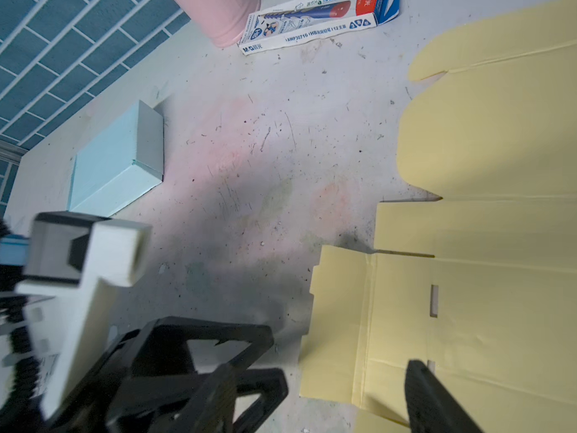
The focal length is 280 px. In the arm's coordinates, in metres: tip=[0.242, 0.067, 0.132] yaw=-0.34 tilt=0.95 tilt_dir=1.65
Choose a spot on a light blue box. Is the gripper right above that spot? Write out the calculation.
Light blue box: at (118, 169)
Where the gripper would land: (399, 354)
Error right in the picture: about -0.329 m
Error up in the picture: about 0.199 m
Picture right, in the arm's axes = (cos(yaw), sin(yaw)) = (cos(-0.34), sin(-0.34)) = (0.943, -0.333)
Picture up, in the arm's axes = (-sin(yaw), cos(yaw)) = (0.333, 0.943)
Move = error right * picture right + error up * picture up = -0.329 * (0.943, -0.333) + 0.199 * (0.333, 0.943) = (-0.244, 0.297) m
Target = tip + move = (0.242, 0.067) + (-0.244, 0.297) = (-0.002, 0.364) m
Length of the move = sqrt((-0.244)^2 + 0.297^2) = 0.384 m
Lined up (within 0.02 m)? 0.384 >= 0.02, so no
